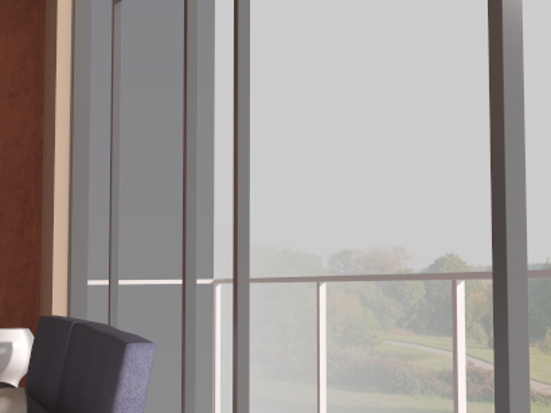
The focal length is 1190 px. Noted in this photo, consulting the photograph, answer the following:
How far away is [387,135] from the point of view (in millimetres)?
23556

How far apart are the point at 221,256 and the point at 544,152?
7.00 meters

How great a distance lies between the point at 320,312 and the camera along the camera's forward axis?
16.4 feet

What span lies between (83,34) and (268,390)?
18.3m

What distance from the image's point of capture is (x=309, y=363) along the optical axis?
23.9m

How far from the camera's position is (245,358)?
3.43 metres

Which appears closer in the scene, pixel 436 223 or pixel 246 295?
pixel 246 295

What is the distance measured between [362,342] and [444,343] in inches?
65.7

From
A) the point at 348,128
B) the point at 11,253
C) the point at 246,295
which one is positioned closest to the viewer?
the point at 246,295

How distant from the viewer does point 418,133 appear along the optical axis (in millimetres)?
23318

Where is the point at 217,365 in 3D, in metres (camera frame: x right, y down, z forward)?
(-0.32, 0.87, 6.68)

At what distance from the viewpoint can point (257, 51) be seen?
24761 millimetres

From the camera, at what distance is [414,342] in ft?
75.8

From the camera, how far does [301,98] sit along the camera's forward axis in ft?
79.8

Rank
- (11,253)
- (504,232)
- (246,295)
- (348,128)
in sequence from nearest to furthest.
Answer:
1. (504,232)
2. (246,295)
3. (11,253)
4. (348,128)

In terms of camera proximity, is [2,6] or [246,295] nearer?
[246,295]

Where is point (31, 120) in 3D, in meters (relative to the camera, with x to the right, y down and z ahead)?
(-1.39, -0.50, 7.06)

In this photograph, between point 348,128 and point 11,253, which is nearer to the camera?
point 11,253

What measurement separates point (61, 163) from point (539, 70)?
17.3 meters

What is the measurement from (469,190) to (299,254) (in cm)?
375

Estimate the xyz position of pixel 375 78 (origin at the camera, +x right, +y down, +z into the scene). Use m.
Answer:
(2.00, -2.56, 23.73)

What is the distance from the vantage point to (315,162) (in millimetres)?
24126

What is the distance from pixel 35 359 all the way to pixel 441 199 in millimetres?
19536
